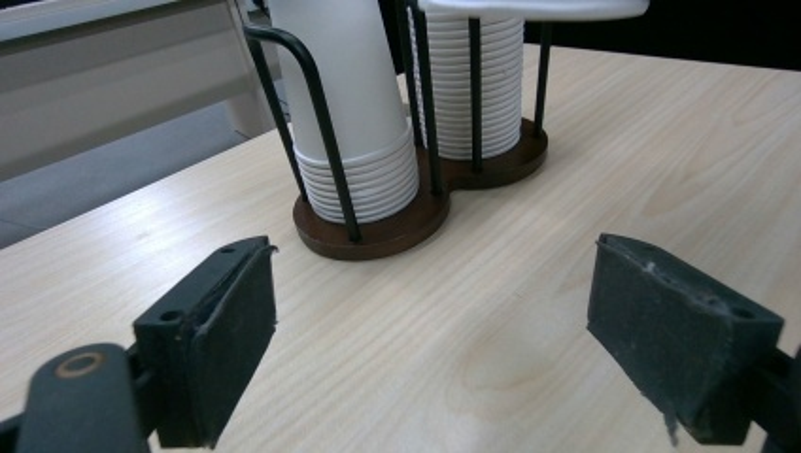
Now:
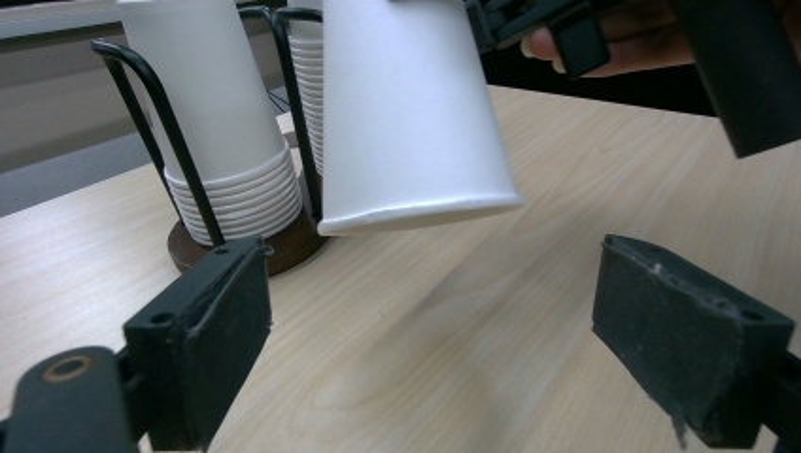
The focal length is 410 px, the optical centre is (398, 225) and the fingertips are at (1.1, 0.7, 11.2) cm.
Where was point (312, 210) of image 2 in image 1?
[432, 188]
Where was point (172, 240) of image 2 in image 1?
[298, 216]
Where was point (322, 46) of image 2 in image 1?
[448, 19]
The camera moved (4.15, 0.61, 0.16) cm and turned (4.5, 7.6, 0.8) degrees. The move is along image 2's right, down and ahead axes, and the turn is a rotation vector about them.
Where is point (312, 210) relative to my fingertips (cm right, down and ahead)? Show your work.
In image 1: (432, 188)
Lens distortion: small
Without the rotation = (432, 188) rotated by (-4.5, -7.6, -0.8) degrees = (377, 220)
Shift in x = 377 - 312 = 65 px
Pixels from centre = 377 - 398 = -21 px
Depth = (focal length * move right - pixels from centre * move ahead) / shift = (410 * 4.15 - (-21) * 0.16) / 65 = (1701.5 - (-3.36)) / 65 = 1704.86 / 65 = 26.2 cm
Right of the camera = (x - centre x) * depth / focal length = (312 - 398) * 26.2 / 410 = -5.5 cm
Down from the camera = (y - centre y) * depth / focal length = (210 - 225) * 26.2 / 410 = -1.0 cm
Offset = (right, down, depth) - fingertips = (-5.5, -1.0, 26.2) - (1.1, 0.7, 11.2) = (-6.6, -1.7, 15.0) cm
If I closed now, would that point be between the fingertips? no
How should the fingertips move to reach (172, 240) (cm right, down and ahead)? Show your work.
In image 1: (298, 216)
Lens distortion: small
Without the rotation = (298, 216) rotated by (-4.5, -7.6, -0.8) degrees = (238, 250)
Shift in x = 238 - 172 = 66 px
Pixels from centre = 238 - 398 = -160 px
Depth = (focal length * move right - pixels from centre * move ahead) / shift = (410 * 4.15 - (-160) * 0.16) / 66 = (1701.5 - (-25.6)) / 66 = 1727.1 / 66 = 26.2 cm
Right of the camera = (x - centre x) * depth / focal length = (172 - 398) * 26.2 / 410 = -14.4 cm
Down from the camera = (y - centre y) * depth / focal length = (240 - 225) * 26.2 / 410 = 1.0 cm
Offset = (right, down, depth) - fingertips = (-14.4, 1.0, 26.2) - (1.1, 0.7, 11.2) = (-15.5, 0.3, 15.0) cm
If I closed now, would that point be between the fingertips? no
